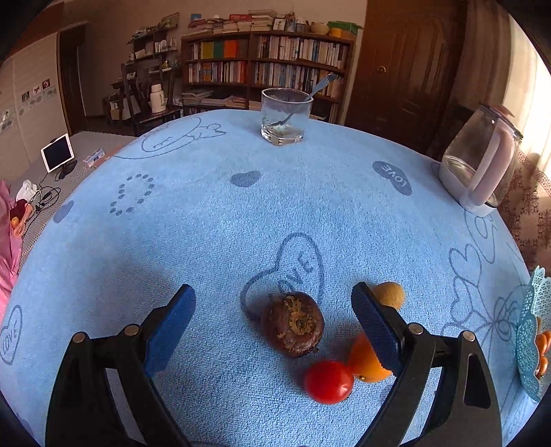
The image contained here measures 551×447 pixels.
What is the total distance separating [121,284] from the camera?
132mm

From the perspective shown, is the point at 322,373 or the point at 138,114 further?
the point at 138,114

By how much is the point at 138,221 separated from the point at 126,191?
56 millimetres

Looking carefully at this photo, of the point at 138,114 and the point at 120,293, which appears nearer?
the point at 120,293

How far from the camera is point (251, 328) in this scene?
0.128 m

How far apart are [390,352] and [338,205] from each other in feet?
0.550

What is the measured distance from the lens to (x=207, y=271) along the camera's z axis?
0.153 m

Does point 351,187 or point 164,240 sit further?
point 351,187

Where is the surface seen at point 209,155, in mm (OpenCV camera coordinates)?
(-83, -92, 256)

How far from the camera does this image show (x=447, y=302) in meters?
0.143

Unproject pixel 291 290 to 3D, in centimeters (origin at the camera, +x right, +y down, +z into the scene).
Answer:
(1.3, 4.6, 14.9)

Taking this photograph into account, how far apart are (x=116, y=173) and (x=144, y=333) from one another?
0.238 metres

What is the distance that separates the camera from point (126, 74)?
115.3 cm

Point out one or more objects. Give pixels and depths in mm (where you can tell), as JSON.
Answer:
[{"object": "small tan fruit", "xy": [388, 293], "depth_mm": 131}, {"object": "glass tumbler", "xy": [284, 117]}, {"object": "mangosteen", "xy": [293, 324], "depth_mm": 114}, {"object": "cherry tomato", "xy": [329, 381], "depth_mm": 90}]

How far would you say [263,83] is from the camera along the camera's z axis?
5.066ft

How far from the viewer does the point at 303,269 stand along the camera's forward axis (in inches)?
6.39

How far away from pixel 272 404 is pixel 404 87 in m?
2.016

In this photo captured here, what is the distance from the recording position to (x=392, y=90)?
129.4cm
